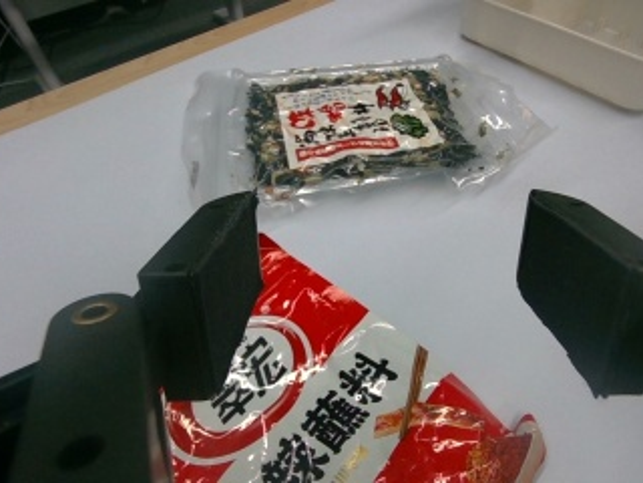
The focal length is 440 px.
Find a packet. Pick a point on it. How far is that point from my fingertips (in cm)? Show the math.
Where the fingertips would meet: at (382, 223), depth: about 10.8 cm
Packet: at (302, 131), depth: about 34.2 cm
Ahead = object depth - fingertip depth = 34.2 - 10.8 = 23.4 cm
Right of the fingertips: about -5.3 cm
Down from the fingertips: about -8.2 cm
Distance = sqrt(ahead^2 + right^2 + down^2) = sqrt(23.4^2 + (-5.3)^2 + (-8.2)^2) = 25.4 cm
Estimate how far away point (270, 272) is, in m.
0.27
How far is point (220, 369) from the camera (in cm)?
8.1
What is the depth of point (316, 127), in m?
0.34
